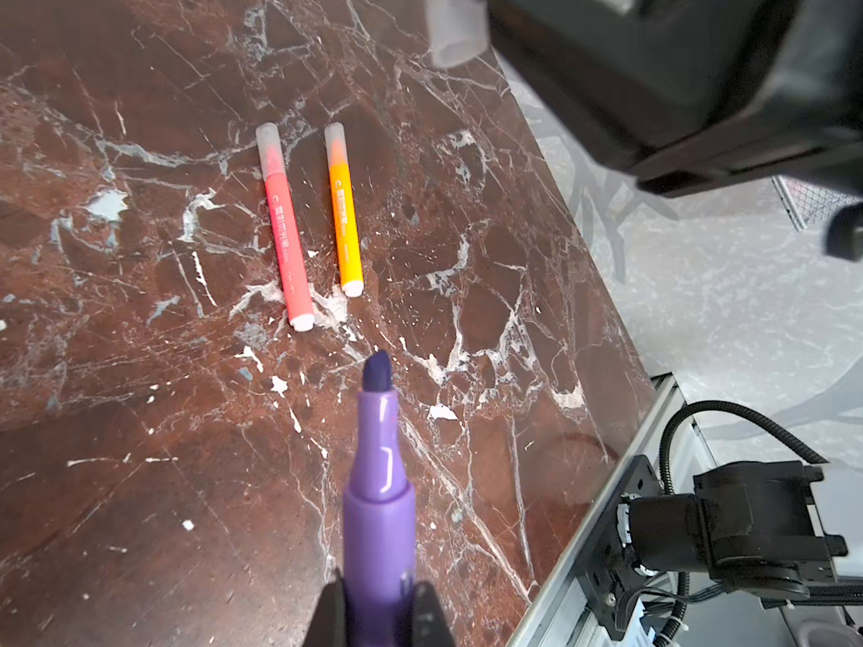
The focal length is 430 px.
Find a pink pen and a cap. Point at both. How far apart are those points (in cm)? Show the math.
Pink pen: at (301, 317), depth ≈ 25.9 cm
Cap: at (267, 133), depth ≈ 28.5 cm
Gap across the image ≈ 12.1 cm
Depth gap = 28.5 − 25.9 = 2.6 cm
Distance = √(gap across the image² + depth gap²) = √(12.1² + 2.6²) = 12.4 cm
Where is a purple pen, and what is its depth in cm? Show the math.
Location: (377, 501)
Edges: (343, 548), (415, 548)
Span in the image = 415 − 343 = 72 px
True span ≈ 1.3 cm
Depth = focal length × true span ÷ span in the image = 430 × 1.3 ÷ 72 = 7.8 cm
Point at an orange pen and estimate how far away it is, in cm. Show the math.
Location: (335, 133)
Edges: (334, 123), (353, 297)
Span in the image = √((353 − 334)² + (297 − 123)²) = 175 px
True span ≈ 13.6 cm
Depth = focal length × true span ÷ span in the image = 430 × 13.6 ÷ 175 = 33.4 cm
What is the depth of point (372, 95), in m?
0.394
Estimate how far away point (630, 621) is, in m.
0.381
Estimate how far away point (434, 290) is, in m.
0.363
